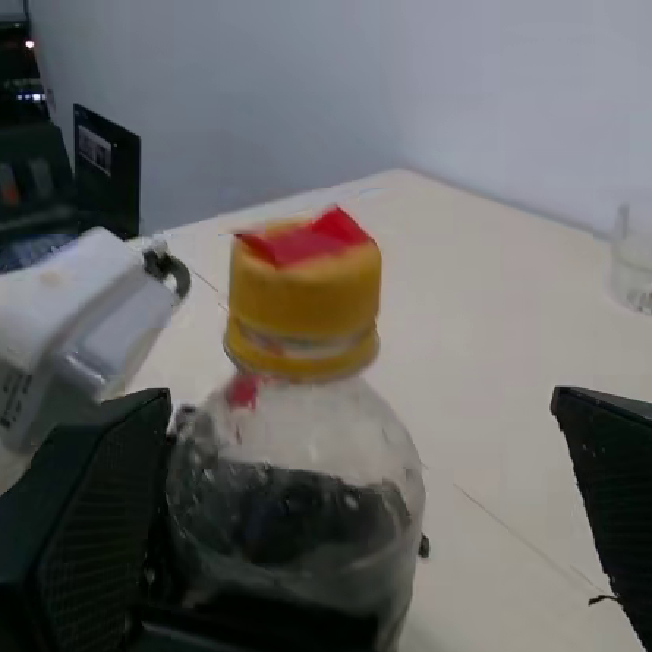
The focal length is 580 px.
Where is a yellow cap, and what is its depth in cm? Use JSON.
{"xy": [302, 298], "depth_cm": 9.1}
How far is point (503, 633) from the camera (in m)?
0.26
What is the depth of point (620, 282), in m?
0.49
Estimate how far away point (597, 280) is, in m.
0.54
